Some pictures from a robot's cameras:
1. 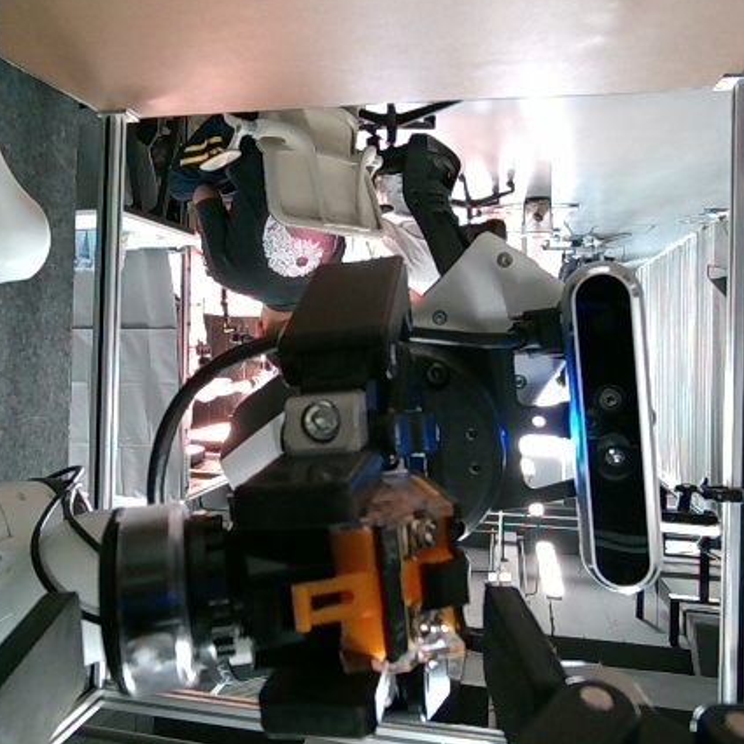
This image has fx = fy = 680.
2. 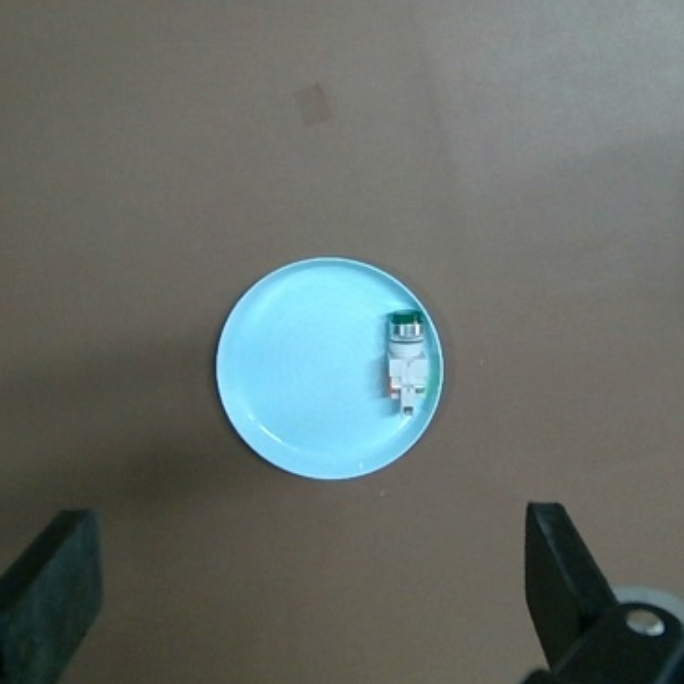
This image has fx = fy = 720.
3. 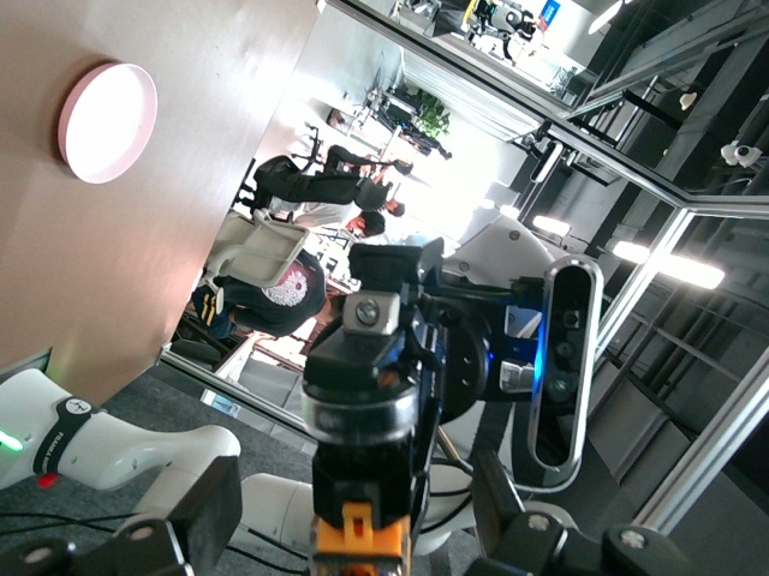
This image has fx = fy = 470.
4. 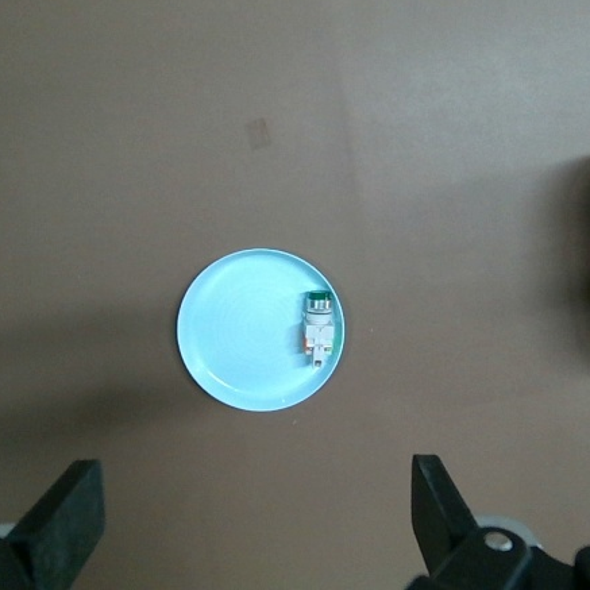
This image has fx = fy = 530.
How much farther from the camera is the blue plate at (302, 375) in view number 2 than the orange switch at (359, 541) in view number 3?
465 mm

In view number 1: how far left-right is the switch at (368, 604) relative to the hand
21 mm right

